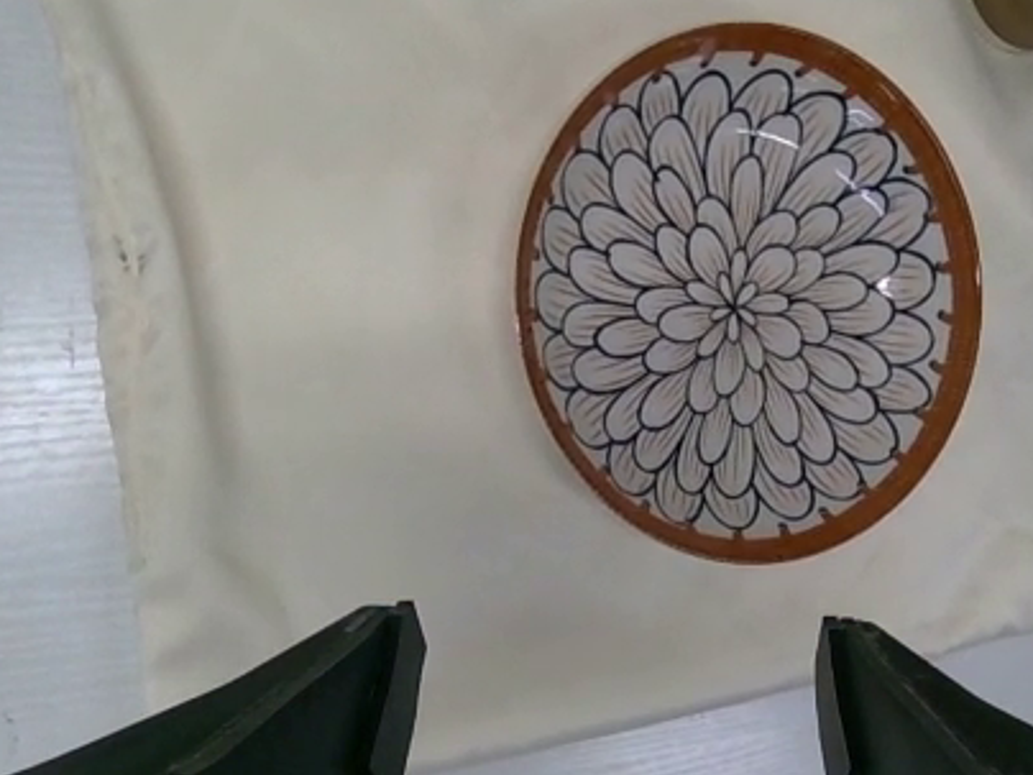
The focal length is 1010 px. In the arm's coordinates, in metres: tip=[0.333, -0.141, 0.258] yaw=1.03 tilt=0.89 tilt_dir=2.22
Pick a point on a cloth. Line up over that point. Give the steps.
Cloth: at (326, 90)
Going straight down, the gripper lands at: (366, 524)
Offset right in the picture ≈ -0.013 m
Offset up in the picture ≈ 0.152 m
Picture right, in the arm's axes = (cos(yaw), sin(yaw)) = (cos(1.03), sin(1.03)) = (0.515, 0.857)
Picture up, in the arm's axes = (-sin(yaw), cos(yaw)) = (-0.857, 0.515)
Move = offset right * picture right + offset up * picture up = -0.013 * (0.515, 0.857) + 0.152 * (-0.857, 0.515) = (-0.137, 0.067) m
New position = tip + move = (0.333, -0.141) + (-0.137, 0.067) = (0.196, -0.074) m
Length of the move = sqrt((-0.137)^2 + 0.067^2) = 0.153 m
Lined up already (within 0.02 m)? 0.153 >= 0.02, so no
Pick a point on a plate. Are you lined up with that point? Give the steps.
Plate: at (750, 272)
Going straight down, the gripper lands at: (366, 524)
Offset right in the picture ≈ 0.154 m
Offset up in the picture ≈ 0.102 m
Picture right, in the arm's axes = (cos(yaw), sin(yaw)) = (cos(1.03), sin(1.03)) = (0.515, 0.857)
Picture up, in the arm's axes = (-sin(yaw), cos(yaw)) = (-0.857, 0.515)
Move = offset right * picture right + offset up * picture up = 0.154 * (0.515, 0.857) + 0.102 * (-0.857, 0.515) = (-0.008, 0.185) m
New position = tip + move = (0.333, -0.141) + (-0.008, 0.185) = (0.325, 0.044) m
Length of the move = sqrt((-0.008)^2 + 0.185^2) = 0.185 m
Lined up (within 0.02 m)? 0.185 >= 0.02, so no
